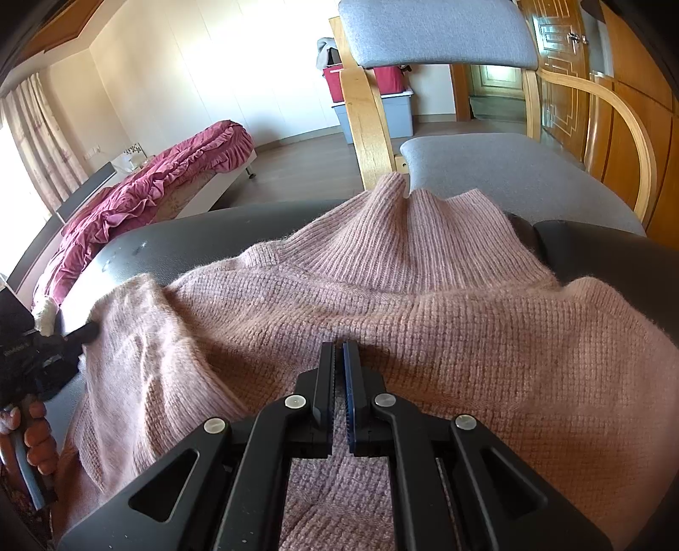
Along the camera's viewing axis, point x=423, y=204 is 15.4 cm out.
Along the camera's viewing axis, point x=328, y=471 is 8.4 cm out.
Along the camera's viewing axis, point x=237, y=349 is 12.5 cm out.
